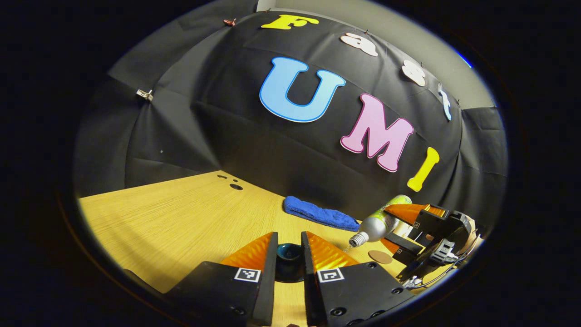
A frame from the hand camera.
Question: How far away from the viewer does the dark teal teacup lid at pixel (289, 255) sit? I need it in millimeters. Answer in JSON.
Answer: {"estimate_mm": 109}

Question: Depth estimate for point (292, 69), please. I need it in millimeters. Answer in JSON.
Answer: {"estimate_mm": 536}

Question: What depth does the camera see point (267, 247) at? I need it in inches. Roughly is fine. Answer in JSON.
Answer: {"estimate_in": 4}

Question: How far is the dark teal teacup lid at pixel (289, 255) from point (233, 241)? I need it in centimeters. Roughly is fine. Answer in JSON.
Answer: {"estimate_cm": 17}

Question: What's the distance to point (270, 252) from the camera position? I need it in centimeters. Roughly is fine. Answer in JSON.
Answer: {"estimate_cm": 10}

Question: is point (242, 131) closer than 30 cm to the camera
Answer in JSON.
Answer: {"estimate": false}

